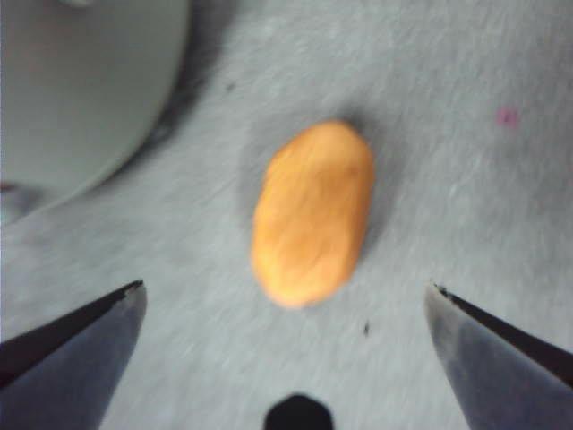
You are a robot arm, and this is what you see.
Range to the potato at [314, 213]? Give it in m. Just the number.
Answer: 0.191
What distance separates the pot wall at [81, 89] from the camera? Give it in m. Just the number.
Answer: 0.188
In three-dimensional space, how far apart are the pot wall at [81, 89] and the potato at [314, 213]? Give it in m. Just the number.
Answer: 0.123
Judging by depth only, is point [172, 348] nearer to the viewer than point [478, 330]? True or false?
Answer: false
